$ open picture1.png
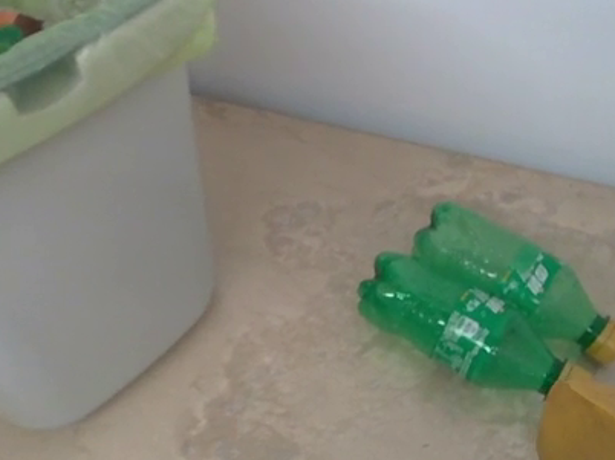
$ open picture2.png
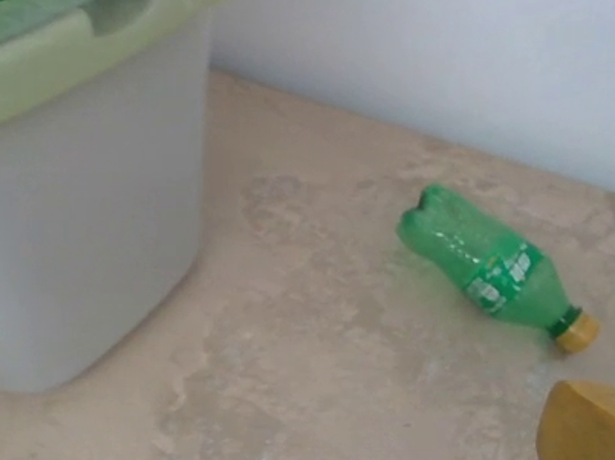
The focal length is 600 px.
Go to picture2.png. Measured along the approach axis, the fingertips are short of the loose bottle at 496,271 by 30.2 cm.
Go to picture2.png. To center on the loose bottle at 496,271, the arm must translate right.
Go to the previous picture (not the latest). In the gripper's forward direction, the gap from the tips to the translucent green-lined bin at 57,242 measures 20.1 cm.
